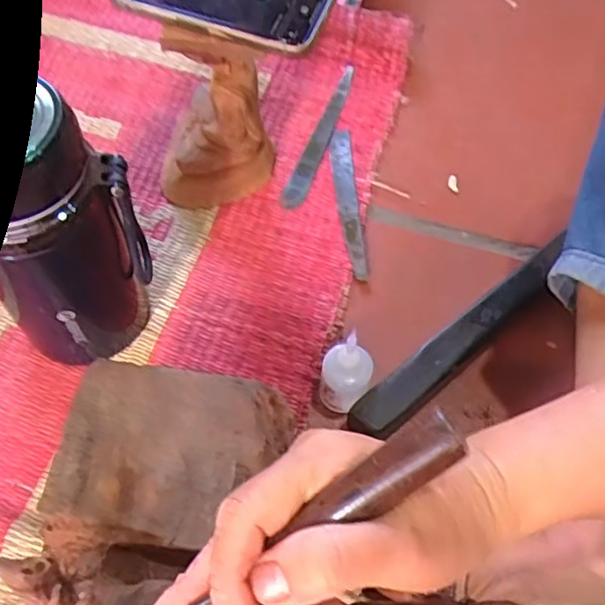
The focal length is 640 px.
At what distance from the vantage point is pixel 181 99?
63.1cm

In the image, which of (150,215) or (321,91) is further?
(321,91)

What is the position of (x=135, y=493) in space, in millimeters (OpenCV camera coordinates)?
(-93, 107, 357)

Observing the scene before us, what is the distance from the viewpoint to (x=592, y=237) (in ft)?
1.27

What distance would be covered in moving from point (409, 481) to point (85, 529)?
0.705 ft

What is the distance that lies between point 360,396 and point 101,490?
0.19 meters

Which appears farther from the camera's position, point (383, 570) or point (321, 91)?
point (321, 91)

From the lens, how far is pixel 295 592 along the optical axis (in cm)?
20.8

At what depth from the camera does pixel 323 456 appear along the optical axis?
0.762ft

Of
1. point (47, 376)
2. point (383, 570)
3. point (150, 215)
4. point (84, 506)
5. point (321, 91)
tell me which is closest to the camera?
point (383, 570)

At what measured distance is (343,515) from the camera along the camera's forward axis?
0.21 m

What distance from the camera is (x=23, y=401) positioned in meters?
0.48

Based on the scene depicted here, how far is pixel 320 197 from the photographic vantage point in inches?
22.92

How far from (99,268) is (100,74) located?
0.29 meters

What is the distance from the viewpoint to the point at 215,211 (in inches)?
22.38

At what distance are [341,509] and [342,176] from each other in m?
0.42

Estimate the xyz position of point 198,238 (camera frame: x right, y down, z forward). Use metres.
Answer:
(-0.091, -0.055, 0.554)

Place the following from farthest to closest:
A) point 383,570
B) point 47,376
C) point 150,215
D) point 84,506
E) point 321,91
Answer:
point 321,91, point 150,215, point 47,376, point 84,506, point 383,570

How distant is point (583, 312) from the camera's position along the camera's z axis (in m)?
0.39

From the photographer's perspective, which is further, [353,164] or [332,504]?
[353,164]

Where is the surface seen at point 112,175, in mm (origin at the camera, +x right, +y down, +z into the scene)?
(-113, -76, 381)

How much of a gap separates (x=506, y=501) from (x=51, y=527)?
25.4 cm

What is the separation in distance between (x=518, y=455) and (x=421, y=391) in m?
0.20
